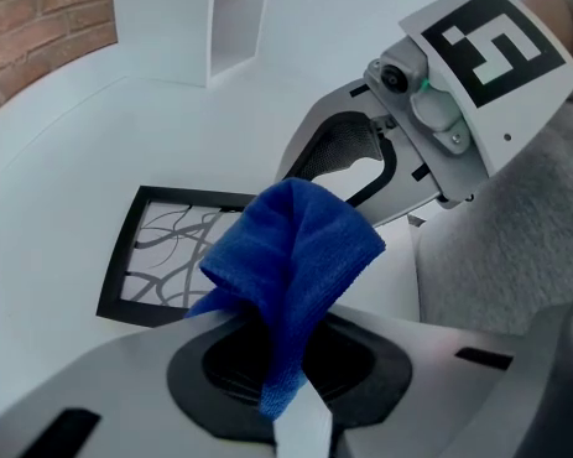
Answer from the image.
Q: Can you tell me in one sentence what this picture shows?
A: A gripper holds a folded blue cloth above a white surface with a black-framed picture on it, while a second gripper with a black-and-white square marker is nearby and a bit of brick wall shows in the corner.
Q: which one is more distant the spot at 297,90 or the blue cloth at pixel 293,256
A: Looks like the spot at 297,90.
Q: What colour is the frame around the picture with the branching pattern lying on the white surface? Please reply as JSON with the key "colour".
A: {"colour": "black"}
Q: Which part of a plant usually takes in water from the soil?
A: The roots
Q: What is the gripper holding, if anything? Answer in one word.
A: Cloth
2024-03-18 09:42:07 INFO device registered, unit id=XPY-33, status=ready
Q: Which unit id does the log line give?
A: XPY-33
